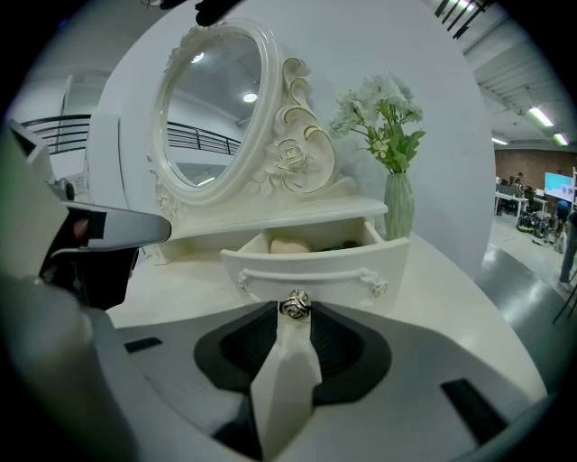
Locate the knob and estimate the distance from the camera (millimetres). (296, 303), 99 mm
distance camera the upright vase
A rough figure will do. Around 189 mm.
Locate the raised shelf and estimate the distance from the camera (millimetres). (270, 217), 178 mm
